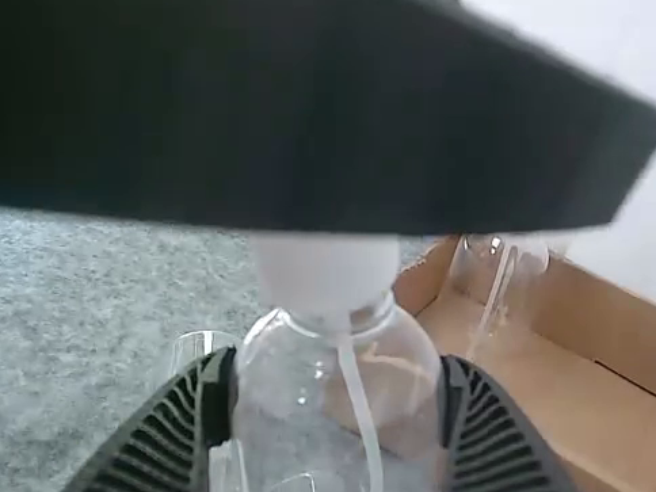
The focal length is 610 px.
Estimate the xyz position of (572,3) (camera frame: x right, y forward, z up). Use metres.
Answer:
(0.179, 0.442, 0.177)

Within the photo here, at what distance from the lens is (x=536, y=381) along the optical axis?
1.130ft

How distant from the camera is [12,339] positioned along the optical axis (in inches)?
11.57

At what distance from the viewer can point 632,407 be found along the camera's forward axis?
342mm

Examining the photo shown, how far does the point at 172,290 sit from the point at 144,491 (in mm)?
267

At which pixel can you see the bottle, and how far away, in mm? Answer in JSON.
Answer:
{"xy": [316, 449], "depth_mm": 117}

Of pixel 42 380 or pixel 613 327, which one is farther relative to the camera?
pixel 613 327

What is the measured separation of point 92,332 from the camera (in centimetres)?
30.8

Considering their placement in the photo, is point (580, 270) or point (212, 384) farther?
point (580, 270)

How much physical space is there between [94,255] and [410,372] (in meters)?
0.288

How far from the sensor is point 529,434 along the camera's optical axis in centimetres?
10.0

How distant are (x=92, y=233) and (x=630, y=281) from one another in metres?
0.387

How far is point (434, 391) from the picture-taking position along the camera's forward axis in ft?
0.392

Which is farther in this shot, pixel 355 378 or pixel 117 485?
pixel 355 378

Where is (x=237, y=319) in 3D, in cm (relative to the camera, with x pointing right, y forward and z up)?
(-5.0, 33.9, -4.0)

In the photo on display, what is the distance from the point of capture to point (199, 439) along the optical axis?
0.104m

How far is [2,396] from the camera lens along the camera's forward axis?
26.5 centimetres

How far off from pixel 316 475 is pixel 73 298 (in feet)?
0.805
